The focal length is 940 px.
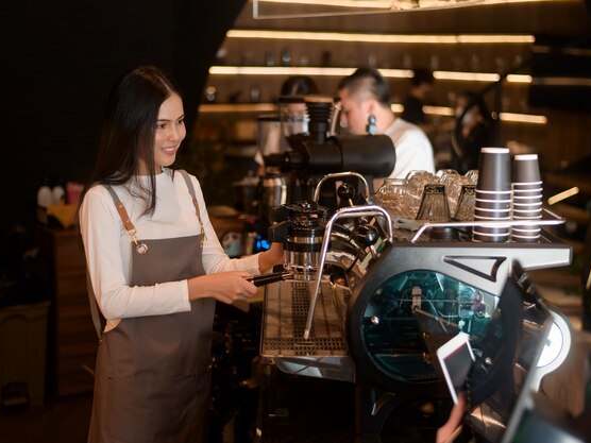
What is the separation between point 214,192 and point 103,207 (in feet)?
14.3

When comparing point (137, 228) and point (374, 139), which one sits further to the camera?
point (374, 139)

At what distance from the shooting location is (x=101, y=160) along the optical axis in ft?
9.03

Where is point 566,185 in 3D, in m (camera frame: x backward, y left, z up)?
(-8.23, -2.37, 0.32)

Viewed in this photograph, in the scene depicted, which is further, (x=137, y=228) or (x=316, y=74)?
(x=316, y=74)

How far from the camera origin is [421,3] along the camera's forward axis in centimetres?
352

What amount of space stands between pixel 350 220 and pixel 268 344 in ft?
2.83

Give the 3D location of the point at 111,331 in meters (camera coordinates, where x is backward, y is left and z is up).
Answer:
(-2.75, 0.54, -0.32)

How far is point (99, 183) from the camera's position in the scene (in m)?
2.71

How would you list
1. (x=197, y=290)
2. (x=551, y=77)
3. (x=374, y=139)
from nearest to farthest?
(x=197, y=290) → (x=374, y=139) → (x=551, y=77)

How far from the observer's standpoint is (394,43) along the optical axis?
10.4m

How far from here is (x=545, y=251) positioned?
7.07ft

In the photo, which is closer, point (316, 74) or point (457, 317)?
point (457, 317)

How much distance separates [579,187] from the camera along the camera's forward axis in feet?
25.9

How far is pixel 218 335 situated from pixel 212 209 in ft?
6.90

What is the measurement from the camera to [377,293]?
2.11 m

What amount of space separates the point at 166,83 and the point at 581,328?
3014 mm

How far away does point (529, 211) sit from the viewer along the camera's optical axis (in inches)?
88.1

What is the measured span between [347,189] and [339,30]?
23.8 feet

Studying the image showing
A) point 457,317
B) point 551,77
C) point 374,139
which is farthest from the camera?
point 551,77

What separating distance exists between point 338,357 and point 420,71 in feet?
24.6

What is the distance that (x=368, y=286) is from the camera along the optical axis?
6.81 feet

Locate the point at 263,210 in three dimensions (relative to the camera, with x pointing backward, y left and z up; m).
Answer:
(-4.18, 0.14, 0.05)
